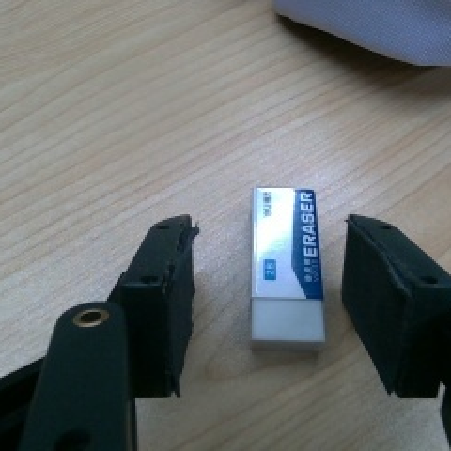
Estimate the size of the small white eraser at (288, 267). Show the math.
Real span ≈ 4.3 cm
Edge pixels: (288, 188), (288, 348)
Span in the image = 348 − 188 = 160 px
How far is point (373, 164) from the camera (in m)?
0.134
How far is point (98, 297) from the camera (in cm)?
11.1
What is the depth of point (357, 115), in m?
0.145
